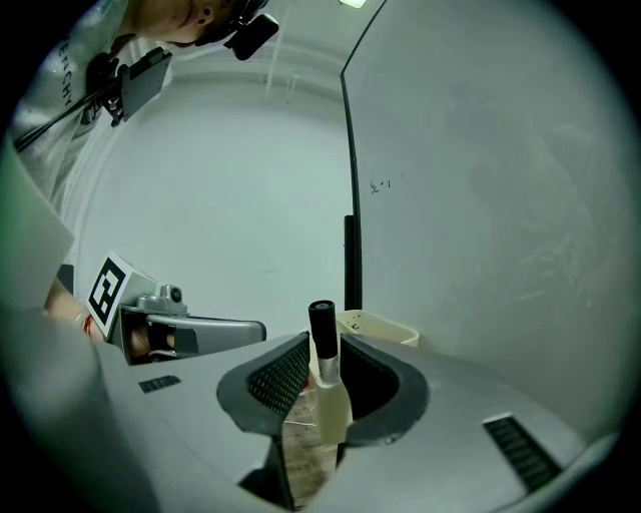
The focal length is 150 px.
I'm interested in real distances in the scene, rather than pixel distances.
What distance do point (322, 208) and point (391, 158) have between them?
4.410 feet

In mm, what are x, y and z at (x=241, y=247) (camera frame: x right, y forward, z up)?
(-647, 1158, 64)

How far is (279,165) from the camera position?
1364 mm

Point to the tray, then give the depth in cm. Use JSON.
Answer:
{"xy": [385, 326], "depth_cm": 17.7}

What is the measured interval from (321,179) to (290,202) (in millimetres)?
455

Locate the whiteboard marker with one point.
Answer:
(328,396)

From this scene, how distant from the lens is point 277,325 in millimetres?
1220

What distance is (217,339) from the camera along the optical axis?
0.335ft

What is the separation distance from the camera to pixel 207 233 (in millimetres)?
1058

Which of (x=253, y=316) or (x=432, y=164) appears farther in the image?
(x=253, y=316)

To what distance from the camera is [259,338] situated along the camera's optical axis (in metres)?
0.119

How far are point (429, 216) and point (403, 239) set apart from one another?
4.3cm

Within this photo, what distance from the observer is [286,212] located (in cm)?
134.2

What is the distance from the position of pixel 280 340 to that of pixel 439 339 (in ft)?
0.480

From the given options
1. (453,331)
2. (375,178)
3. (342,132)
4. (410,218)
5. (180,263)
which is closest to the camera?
(453,331)

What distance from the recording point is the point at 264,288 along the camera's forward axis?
1.205 metres

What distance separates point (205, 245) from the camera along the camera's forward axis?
1.045 metres

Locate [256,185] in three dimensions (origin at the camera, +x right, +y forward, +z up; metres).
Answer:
(-0.584, 1.254, 0.640)

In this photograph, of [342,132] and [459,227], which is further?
[342,132]
